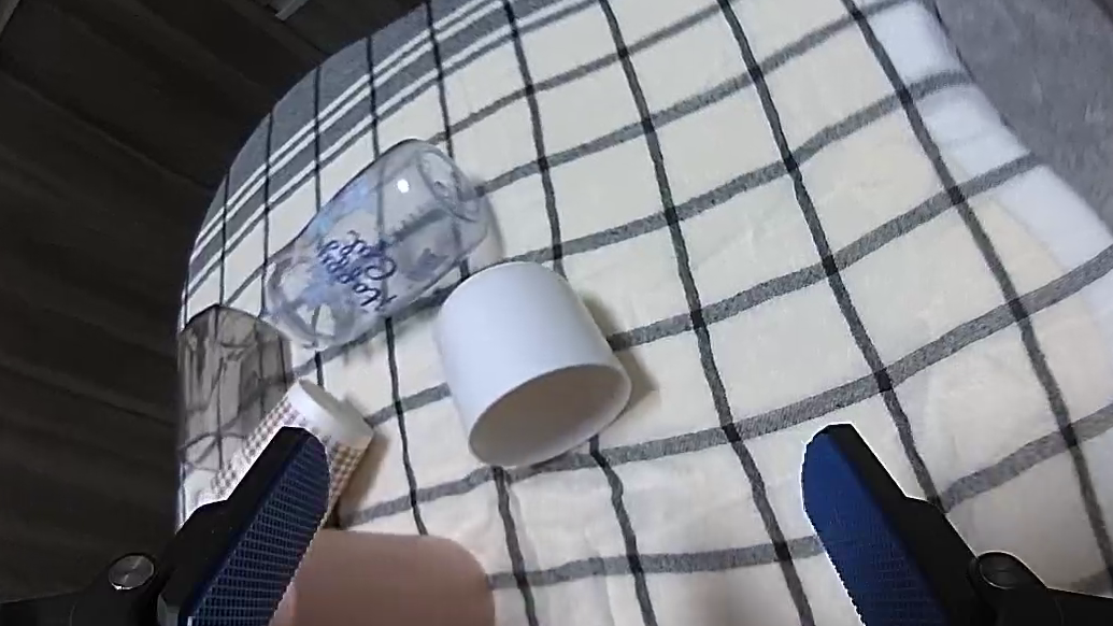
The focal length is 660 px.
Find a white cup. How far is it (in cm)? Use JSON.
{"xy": [529, 376], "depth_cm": 22.7}
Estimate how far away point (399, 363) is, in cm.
35.4
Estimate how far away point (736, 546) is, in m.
0.227
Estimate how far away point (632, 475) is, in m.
0.260
